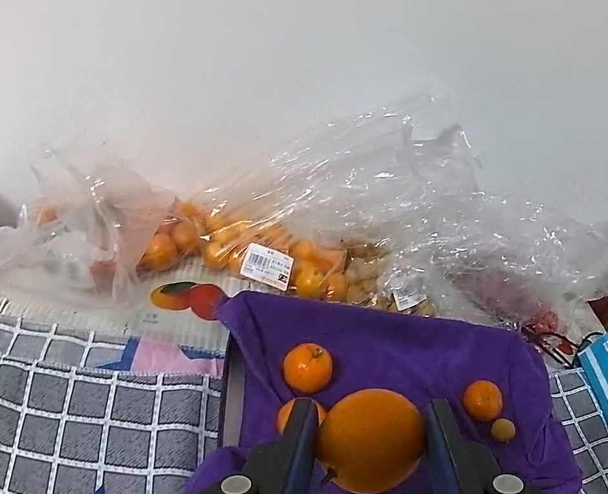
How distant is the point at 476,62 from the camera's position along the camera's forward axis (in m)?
0.397

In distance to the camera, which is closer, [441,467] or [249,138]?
[441,467]

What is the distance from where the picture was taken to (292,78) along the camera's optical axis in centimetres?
41.1

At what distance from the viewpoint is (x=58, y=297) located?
1.177 ft

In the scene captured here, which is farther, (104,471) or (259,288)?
(259,288)

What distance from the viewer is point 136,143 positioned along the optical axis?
17.37 inches

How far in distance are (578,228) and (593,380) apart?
240mm

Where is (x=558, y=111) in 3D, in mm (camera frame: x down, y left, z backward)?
(-195, -322, -425)

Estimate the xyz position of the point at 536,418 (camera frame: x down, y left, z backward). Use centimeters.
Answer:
(17.2, -23.6, -32.9)

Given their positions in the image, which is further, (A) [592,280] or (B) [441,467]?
(A) [592,280]

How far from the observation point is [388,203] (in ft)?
1.429

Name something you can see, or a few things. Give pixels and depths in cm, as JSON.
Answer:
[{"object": "tiny yellowish fruit", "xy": [503, 429], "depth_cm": 31.5}, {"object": "purple towel", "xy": [409, 351], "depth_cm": 39.2}, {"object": "checked cloth", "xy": [75, 429], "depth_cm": 26.0}]

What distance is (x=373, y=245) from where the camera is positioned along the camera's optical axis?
1.483 ft

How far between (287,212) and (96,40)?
12.08 inches

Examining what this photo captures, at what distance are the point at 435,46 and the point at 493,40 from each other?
0.235ft

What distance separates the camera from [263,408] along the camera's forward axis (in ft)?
1.017

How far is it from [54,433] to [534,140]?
0.621m

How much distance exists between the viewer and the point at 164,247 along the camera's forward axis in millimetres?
416
